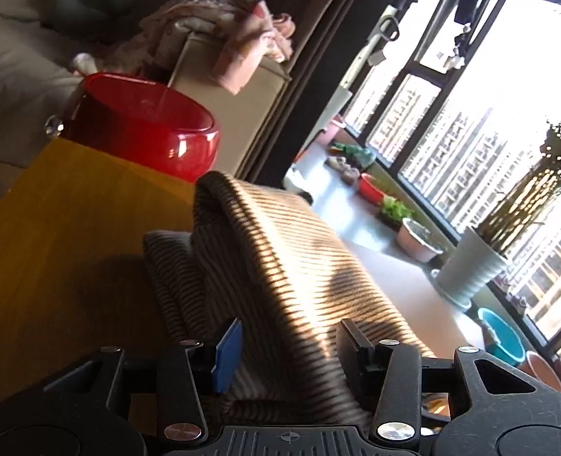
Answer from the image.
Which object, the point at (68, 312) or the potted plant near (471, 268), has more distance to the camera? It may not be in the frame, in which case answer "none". the potted plant near (471, 268)
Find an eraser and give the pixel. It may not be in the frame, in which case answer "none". none
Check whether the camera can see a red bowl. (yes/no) yes
